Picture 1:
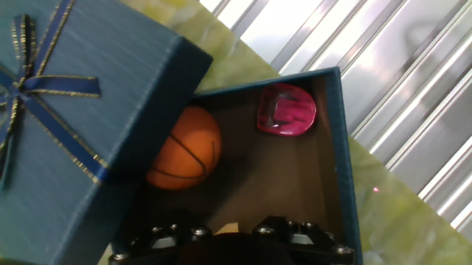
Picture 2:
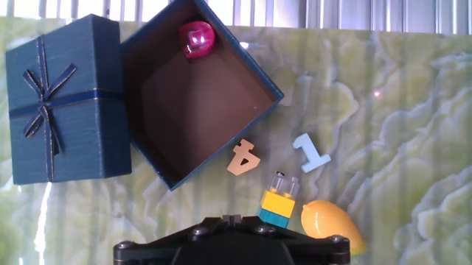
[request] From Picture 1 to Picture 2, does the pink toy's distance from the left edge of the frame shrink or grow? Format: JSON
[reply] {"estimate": "shrink"}
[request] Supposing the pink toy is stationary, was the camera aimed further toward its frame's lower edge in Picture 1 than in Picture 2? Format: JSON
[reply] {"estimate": "no"}
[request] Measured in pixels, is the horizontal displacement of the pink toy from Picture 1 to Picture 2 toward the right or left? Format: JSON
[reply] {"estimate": "left"}
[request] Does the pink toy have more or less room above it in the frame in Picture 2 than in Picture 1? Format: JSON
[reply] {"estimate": "less"}
